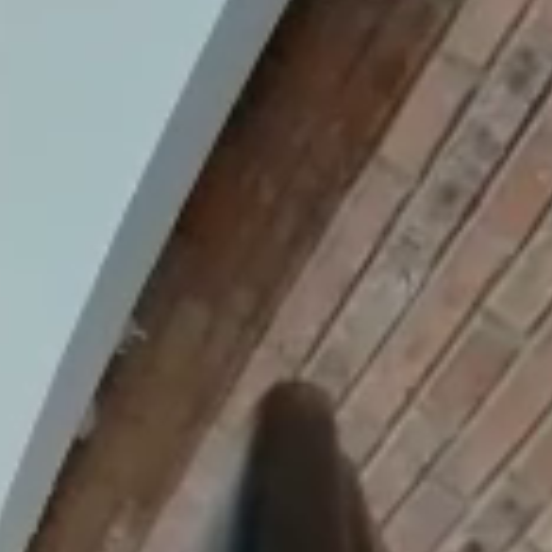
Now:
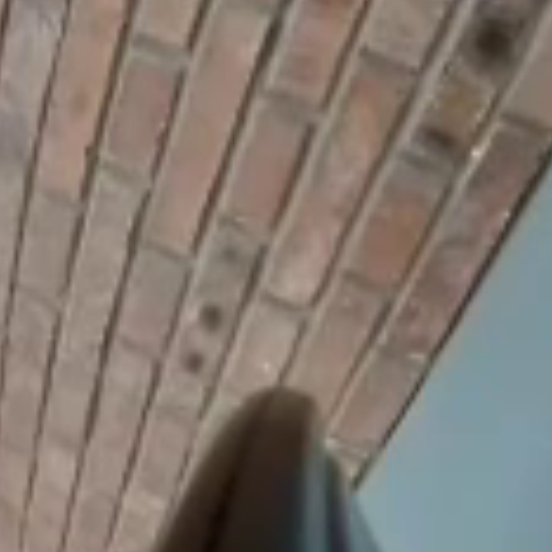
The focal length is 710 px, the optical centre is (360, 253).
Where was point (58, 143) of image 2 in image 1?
[382, 377]
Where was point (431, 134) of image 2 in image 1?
out of view
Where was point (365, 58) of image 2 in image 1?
out of view
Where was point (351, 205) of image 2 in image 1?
out of view
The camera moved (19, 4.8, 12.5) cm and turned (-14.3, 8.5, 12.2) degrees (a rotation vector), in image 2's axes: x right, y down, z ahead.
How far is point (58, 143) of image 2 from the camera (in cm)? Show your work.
Match in image 1: (382, 377)
Lens distortion: too large to triangulate
Depth by eye ≈ 59.9 cm
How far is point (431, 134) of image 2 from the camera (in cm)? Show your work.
Match in image 1: out of view, so can't triangulate
Depth by eye ≈ 53.9 cm
